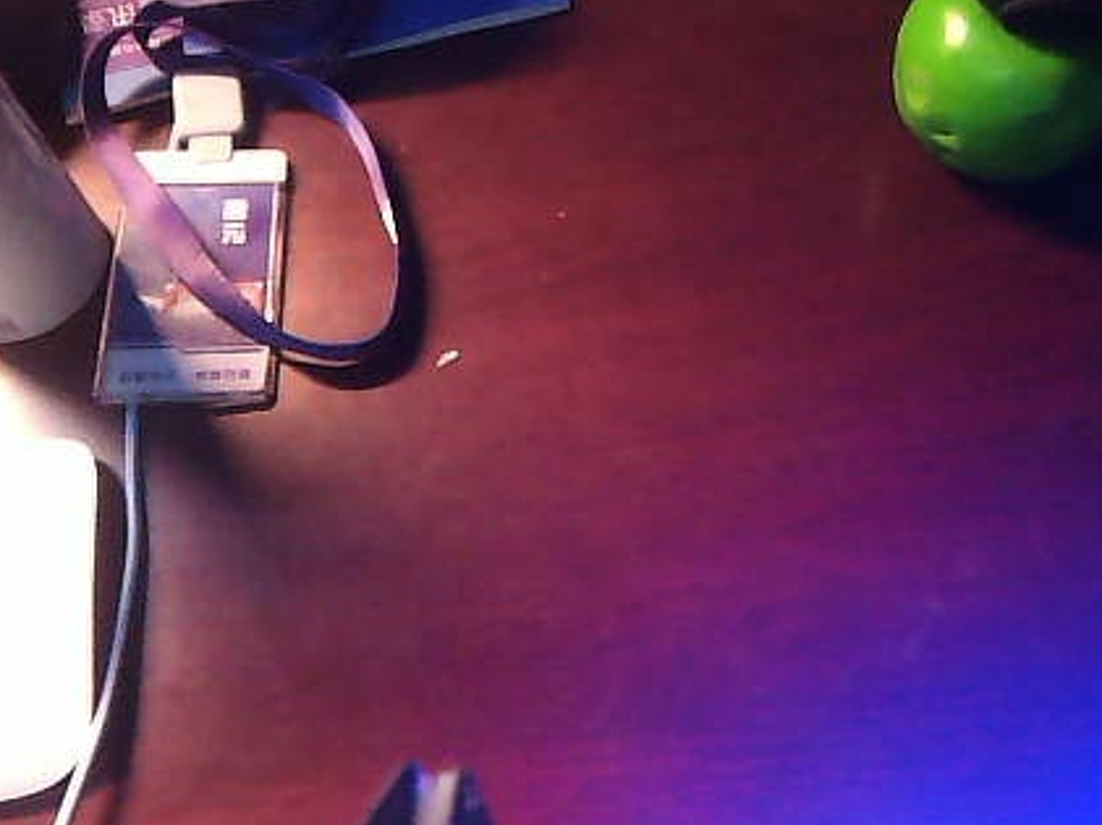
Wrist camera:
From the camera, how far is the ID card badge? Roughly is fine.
42 cm
